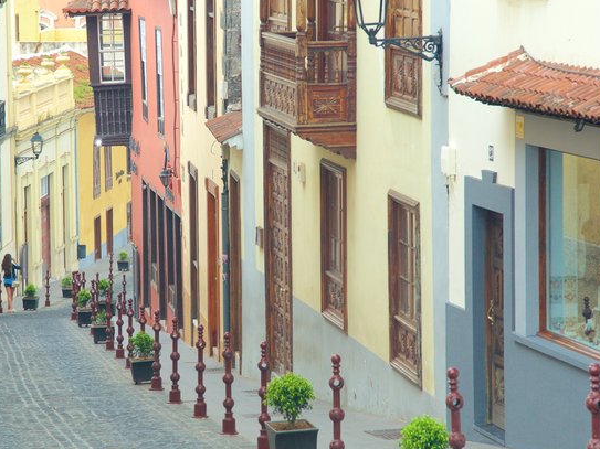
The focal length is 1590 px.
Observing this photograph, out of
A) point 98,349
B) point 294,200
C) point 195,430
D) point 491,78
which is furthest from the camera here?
point 98,349

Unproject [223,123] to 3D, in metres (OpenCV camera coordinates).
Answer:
(-1.15, -1.53, 23.90)

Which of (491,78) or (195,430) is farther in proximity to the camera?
(195,430)

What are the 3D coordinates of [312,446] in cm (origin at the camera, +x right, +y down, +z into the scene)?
(10, 176, 1265)

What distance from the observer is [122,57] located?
132 feet

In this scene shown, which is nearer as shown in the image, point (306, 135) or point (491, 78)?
point (491, 78)

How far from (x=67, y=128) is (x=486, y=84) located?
40.3 m

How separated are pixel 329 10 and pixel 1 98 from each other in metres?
25.4

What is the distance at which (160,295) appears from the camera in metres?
35.3

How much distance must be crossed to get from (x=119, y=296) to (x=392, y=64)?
13.8 meters

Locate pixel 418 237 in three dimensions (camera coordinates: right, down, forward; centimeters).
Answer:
(112, 13, 1523)

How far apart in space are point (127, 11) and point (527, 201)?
84.0ft

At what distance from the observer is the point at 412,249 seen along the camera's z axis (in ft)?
50.7

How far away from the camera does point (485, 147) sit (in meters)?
13.6

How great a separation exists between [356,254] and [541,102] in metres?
6.16

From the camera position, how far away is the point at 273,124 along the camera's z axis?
17759mm

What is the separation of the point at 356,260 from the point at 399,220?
151 centimetres

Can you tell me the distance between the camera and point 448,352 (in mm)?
14491

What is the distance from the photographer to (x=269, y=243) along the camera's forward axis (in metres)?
21.8

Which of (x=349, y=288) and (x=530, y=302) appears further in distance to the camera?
(x=349, y=288)

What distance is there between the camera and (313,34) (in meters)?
17.4

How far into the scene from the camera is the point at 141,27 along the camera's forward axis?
35.8 meters

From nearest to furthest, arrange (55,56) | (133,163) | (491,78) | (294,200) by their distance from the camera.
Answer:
(491,78) → (294,200) → (133,163) → (55,56)
